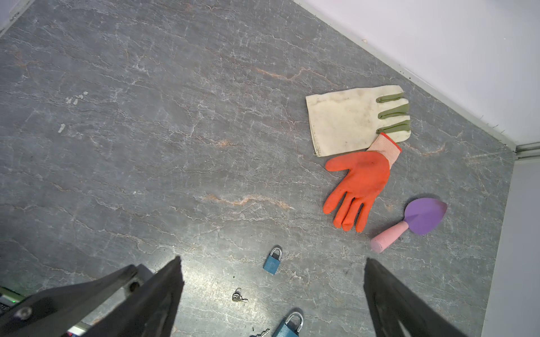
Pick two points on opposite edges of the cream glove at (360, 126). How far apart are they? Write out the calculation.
Physical size ≈ 13.1 cm
Opposite edges: (355, 88), (364, 148)
Size in the image = √((364 - 355)² + (148 - 88)²) = 61 px
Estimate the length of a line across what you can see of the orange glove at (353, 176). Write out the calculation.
Physical size ≈ 12.9 cm
Opposite edges: (326, 163), (381, 190)
Size in the image = √((381 - 326)² + (190 - 163)²) = 61 px
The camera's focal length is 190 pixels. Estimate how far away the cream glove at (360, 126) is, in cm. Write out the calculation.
Depth = focal length · physical size / size in the image = 190 · 13.1 / 61 = 40.8 cm
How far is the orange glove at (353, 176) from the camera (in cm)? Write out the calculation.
Depth = focal length · physical size / size in the image = 190 · 12.9 / 61 = 40.2 cm
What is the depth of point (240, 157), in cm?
37.7
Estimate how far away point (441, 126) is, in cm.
48.1
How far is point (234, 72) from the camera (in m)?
0.40
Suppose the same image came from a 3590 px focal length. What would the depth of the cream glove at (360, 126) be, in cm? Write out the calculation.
Depth = focal length · physical size / size in the image = 3590 · 13.1 / 61 = 771.0 cm
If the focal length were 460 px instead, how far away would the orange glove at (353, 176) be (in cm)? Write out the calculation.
Depth = focal length · physical size / size in the image = 460 · 12.9 / 61 = 97.3 cm
